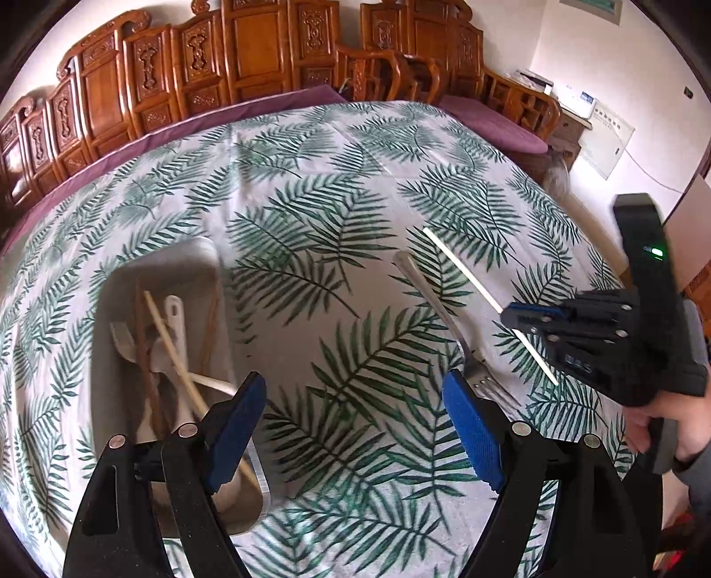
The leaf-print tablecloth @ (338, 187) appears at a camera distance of 316 mm.
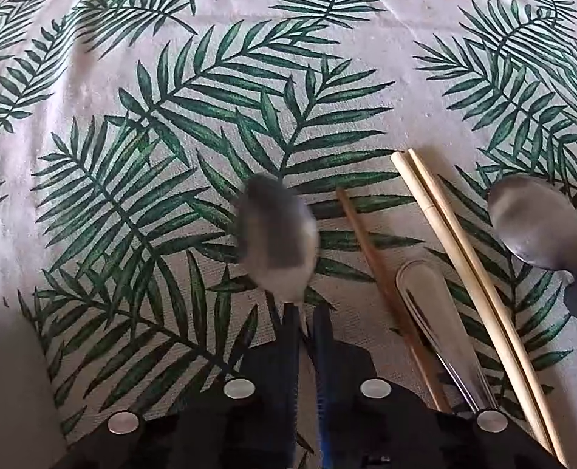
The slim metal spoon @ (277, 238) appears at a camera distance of 140 mm.
